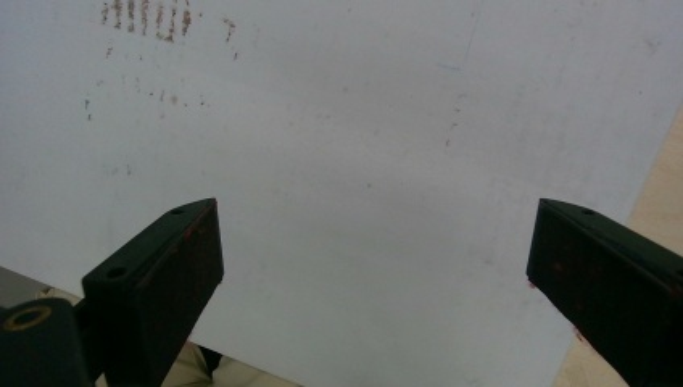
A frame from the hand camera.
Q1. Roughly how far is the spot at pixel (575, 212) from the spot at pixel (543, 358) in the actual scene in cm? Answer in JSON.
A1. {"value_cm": 23.5}

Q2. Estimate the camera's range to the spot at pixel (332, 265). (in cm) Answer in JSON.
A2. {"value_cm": 27.9}

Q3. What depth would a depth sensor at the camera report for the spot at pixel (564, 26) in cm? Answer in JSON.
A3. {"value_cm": 22.3}

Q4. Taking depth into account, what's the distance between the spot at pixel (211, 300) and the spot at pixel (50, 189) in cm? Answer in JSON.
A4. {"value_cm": 18.3}

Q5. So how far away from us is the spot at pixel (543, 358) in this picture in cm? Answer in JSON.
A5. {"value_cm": 26.0}

